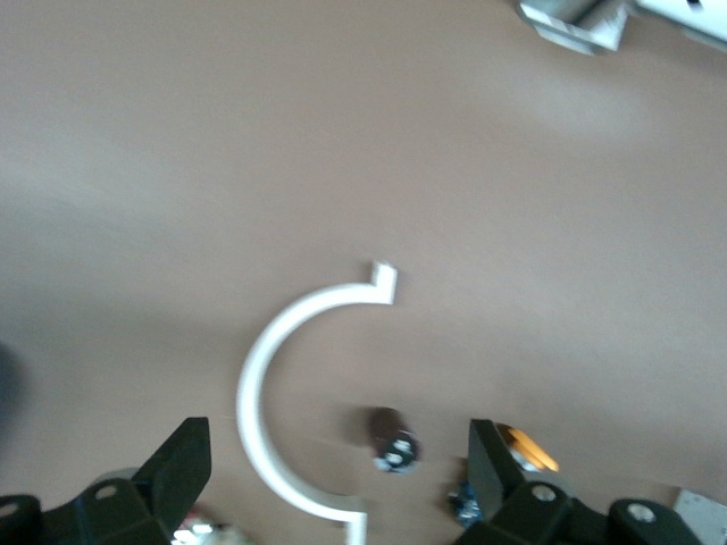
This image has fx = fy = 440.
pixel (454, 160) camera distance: 32.9 cm
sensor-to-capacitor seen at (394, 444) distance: 28.2 cm
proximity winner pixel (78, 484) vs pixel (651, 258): pixel (78, 484)
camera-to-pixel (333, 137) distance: 31.6 cm
